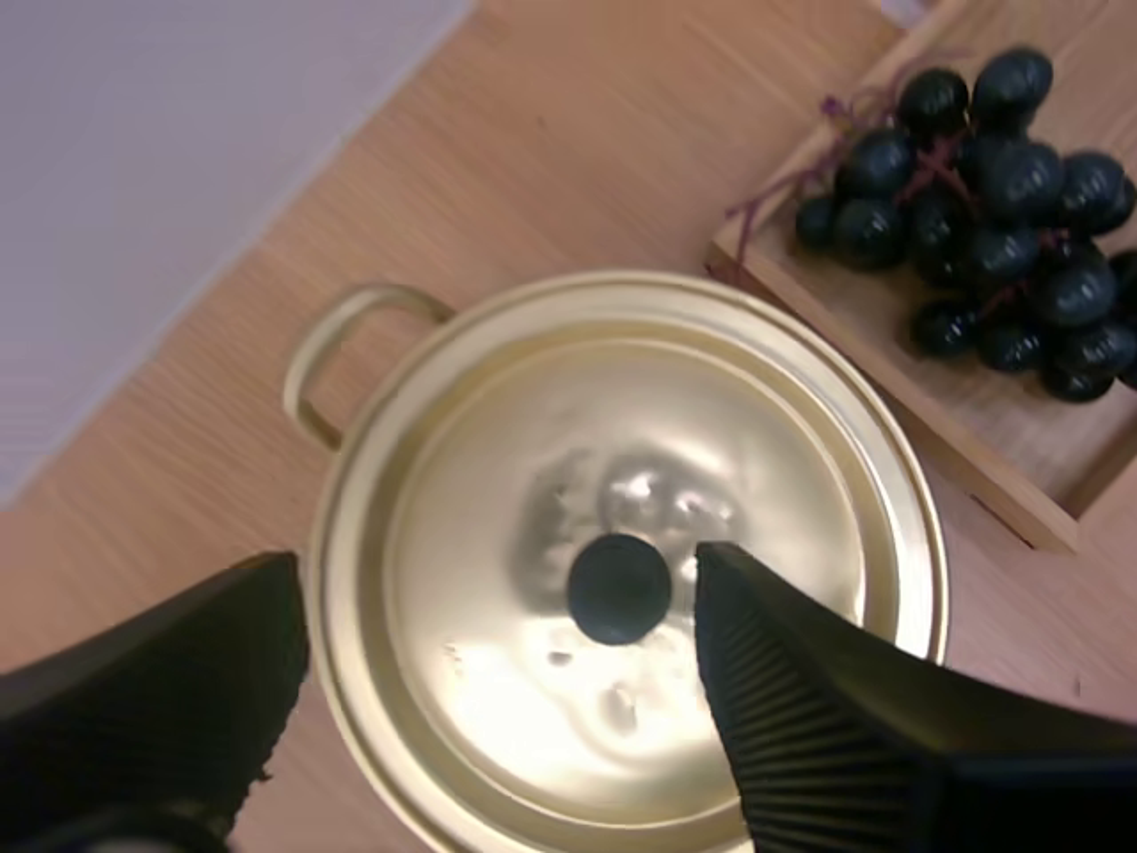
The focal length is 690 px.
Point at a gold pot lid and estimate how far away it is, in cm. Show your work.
Pixel: (581, 418)
Endpoints: (311, 562), (944, 562)
Apparent size = 944 - 311 = 633 px
Real size: about 16.8 cm
Depth = focal length * real size / apparent size = 690 * 16.8 / 633 = 18.3 cm
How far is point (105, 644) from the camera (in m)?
0.079
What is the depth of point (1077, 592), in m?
0.244
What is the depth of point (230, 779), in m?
0.095
